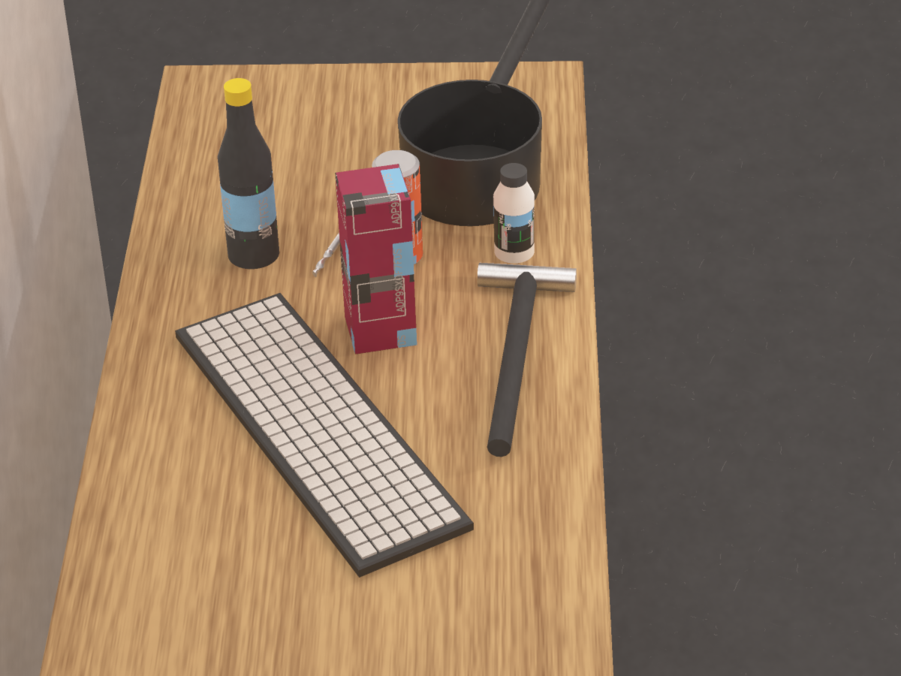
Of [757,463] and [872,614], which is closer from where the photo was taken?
[872,614]

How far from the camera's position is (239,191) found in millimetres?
2606

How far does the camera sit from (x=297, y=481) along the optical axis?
93.53 inches

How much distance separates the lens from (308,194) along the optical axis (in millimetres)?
2785

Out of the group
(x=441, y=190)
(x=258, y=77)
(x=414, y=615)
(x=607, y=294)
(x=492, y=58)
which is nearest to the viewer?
(x=414, y=615)

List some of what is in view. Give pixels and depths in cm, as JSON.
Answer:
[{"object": "keyboard", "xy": [323, 435], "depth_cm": 242.5}, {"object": "box", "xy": [377, 258], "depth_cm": 247.5}]

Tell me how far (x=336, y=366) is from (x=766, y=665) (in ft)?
3.21

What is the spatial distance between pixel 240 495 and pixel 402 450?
0.17 m

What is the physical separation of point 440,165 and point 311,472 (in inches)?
18.40

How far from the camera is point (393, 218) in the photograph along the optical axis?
2.45m

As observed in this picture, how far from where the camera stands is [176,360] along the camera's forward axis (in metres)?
2.55

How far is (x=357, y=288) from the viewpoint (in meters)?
2.50

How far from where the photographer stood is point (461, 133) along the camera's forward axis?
284.0 centimetres

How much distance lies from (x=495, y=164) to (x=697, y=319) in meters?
1.18

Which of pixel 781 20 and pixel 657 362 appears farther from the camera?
pixel 781 20

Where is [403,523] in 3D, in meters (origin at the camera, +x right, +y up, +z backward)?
(-0.047, -0.184, -2.321)

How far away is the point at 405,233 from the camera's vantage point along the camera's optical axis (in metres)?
2.46

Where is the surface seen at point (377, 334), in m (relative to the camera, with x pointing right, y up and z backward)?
(-0.080, 0.004, -2.540)
